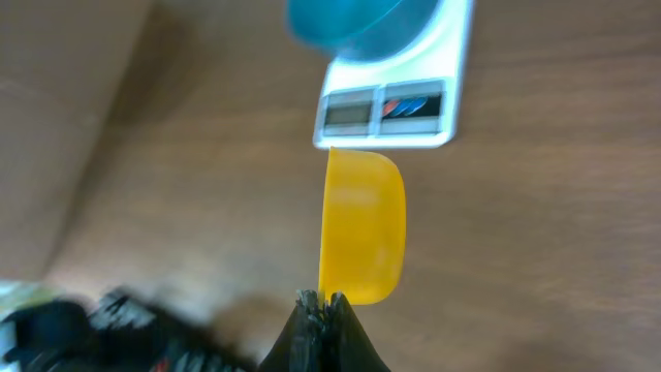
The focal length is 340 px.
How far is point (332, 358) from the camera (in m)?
0.073
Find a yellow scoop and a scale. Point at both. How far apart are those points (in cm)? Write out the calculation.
Yellow scoop: pixel (364, 225), depth ≈ 11.0 cm
Scale: pixel (388, 101), depth ≈ 34.5 cm
Offset across the image ≈ 11.1 cm
Depth offset = 34.5 - 11.0 = 23.5 cm
Straight-line distance = sqrt(offset across the image^2 + depth offset^2) = sqrt(11.1^2 + 23.5^2) = 26.0 cm
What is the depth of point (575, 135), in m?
0.259
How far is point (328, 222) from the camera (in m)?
0.108
